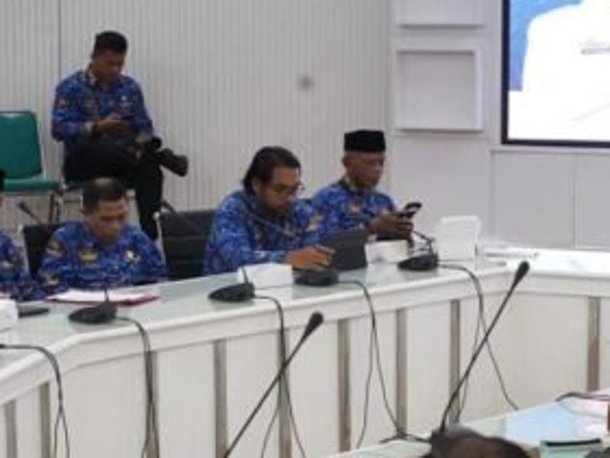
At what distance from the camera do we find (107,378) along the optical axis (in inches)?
215

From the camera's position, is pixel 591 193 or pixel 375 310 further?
pixel 591 193

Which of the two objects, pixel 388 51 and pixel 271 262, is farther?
pixel 388 51

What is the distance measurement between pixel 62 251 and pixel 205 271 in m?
0.60

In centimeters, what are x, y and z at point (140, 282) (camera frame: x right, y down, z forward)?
(-54, 17, 657)

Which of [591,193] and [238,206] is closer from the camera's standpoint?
[238,206]

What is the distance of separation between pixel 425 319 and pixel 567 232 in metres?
3.43

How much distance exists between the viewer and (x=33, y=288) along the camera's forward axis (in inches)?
250

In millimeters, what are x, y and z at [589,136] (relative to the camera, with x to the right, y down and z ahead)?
(1385, -451, 9747)

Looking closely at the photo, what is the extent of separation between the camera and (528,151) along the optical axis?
9.80 meters

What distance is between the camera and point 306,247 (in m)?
6.79

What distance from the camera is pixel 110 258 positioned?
650 cm

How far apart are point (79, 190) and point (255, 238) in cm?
323

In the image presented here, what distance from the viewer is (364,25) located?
1039 centimetres

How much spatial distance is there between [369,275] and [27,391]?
1.75 metres

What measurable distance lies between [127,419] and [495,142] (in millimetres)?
4640

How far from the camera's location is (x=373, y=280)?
6.47 m

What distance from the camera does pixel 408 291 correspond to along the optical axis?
6.41 metres

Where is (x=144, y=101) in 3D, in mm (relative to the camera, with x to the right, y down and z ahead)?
(-850, -677, 10663)

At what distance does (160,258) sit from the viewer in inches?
261

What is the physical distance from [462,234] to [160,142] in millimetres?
3424
